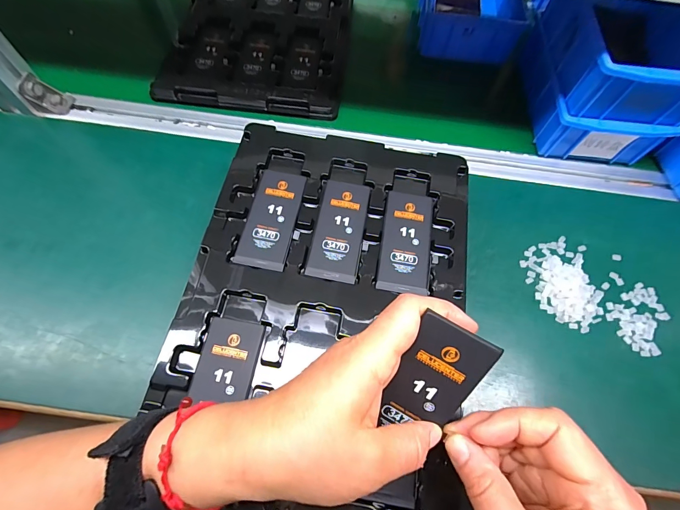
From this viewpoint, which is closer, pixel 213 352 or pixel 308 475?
pixel 308 475

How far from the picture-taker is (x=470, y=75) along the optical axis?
52.6 cm

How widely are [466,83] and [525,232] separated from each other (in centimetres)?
28.8

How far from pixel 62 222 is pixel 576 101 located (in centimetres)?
54.0

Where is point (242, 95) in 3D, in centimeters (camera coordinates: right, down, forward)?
(-11.9, -19.5, 42.7)

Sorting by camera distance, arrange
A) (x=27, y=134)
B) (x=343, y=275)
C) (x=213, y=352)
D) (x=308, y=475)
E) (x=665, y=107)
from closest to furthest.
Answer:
(x=308, y=475)
(x=213, y=352)
(x=343, y=275)
(x=665, y=107)
(x=27, y=134)

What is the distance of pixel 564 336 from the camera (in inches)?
13.19

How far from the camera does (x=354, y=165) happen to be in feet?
1.12

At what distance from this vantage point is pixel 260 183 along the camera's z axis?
0.33 m

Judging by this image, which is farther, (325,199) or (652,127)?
(652,127)

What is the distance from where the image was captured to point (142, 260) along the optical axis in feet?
1.13

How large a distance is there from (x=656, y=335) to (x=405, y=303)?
0.32 m

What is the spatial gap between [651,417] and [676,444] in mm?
25

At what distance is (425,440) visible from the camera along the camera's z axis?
7.30 inches

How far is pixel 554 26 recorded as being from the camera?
15.98 inches

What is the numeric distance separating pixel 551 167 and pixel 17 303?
570mm

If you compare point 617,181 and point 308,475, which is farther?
point 617,181

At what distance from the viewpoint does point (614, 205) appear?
40.0cm

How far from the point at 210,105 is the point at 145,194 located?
5.40 inches

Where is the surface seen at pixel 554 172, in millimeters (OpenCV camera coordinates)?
(251, -96, 409)

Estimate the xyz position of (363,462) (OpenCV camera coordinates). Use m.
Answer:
(0.011, 0.092, 0.156)

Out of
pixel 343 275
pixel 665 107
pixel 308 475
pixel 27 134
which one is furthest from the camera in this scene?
pixel 27 134

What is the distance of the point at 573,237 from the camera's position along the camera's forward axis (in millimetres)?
377
